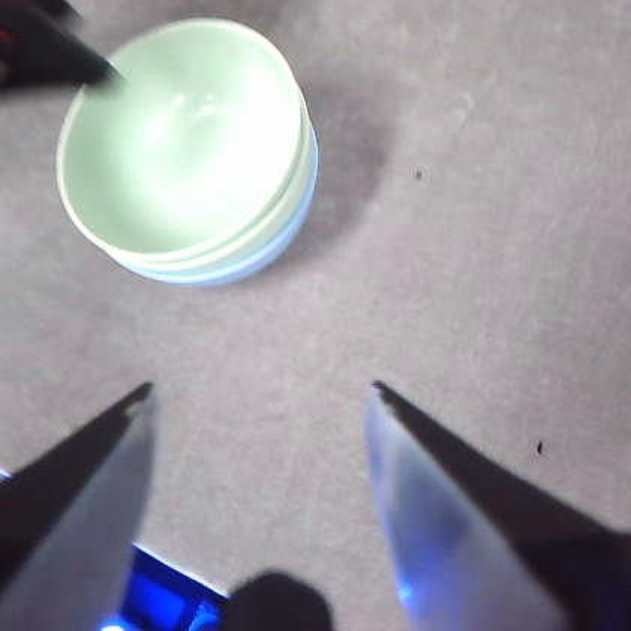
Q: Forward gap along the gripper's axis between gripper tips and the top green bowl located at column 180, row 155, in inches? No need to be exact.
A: around 11 inches
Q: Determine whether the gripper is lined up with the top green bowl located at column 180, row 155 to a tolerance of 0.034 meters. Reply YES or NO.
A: NO
